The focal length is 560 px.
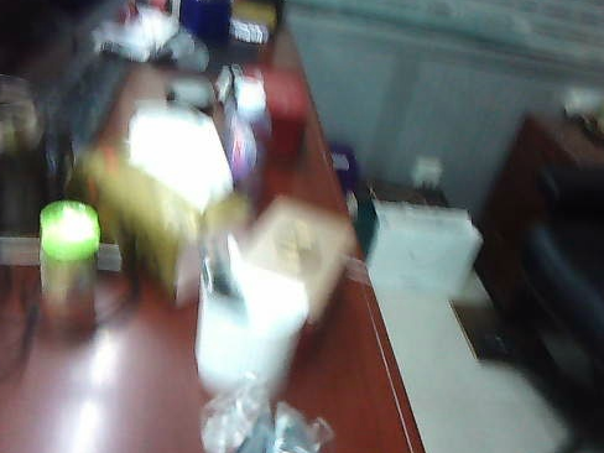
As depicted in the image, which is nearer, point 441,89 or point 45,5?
point 45,5

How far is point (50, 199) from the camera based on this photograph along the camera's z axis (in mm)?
640

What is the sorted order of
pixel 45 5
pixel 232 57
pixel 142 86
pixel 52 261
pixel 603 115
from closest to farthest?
pixel 52 261, pixel 45 5, pixel 142 86, pixel 232 57, pixel 603 115

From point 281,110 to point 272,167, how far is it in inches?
3.65

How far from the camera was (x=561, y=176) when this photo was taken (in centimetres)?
132.1

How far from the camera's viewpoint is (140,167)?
0.639 m

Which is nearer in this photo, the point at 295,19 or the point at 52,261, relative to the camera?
the point at 52,261

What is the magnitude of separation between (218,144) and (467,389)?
120.9cm

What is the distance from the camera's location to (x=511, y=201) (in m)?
1.793

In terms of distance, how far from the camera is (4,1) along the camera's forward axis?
0.617 metres

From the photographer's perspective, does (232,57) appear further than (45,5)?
Yes

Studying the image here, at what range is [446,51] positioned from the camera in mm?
1652

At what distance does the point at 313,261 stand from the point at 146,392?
19.1 cm

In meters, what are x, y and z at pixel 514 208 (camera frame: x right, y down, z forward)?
(0.679, -0.057, 1.771)

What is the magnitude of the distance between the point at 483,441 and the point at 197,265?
1109 millimetres

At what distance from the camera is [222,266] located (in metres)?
0.488

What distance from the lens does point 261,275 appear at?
520 millimetres

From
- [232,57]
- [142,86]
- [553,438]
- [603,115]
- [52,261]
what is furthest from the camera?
[603,115]

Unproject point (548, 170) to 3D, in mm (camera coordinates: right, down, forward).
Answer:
(602, -137, 1346)

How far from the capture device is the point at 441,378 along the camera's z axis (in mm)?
1564

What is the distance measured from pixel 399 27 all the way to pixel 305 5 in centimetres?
28.1

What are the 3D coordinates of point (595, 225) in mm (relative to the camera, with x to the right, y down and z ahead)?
(754, -2, 1416)

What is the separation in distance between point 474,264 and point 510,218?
0.252 metres
